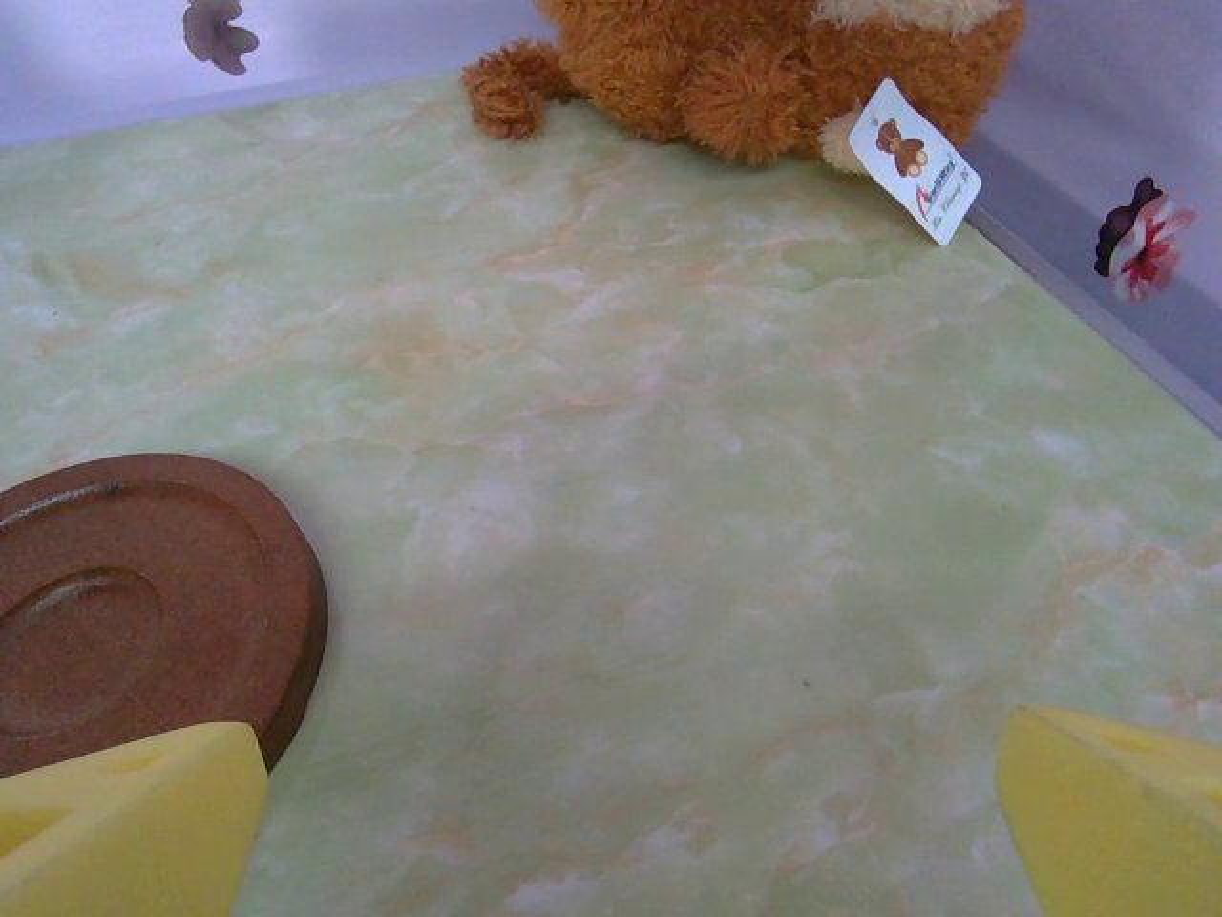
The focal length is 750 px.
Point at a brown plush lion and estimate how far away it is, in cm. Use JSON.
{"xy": [757, 81], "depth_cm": 26.0}
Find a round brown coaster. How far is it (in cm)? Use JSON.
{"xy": [163, 593], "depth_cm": 17.4}
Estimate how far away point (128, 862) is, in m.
0.068
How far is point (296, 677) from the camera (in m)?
0.159
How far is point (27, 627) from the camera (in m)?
0.171
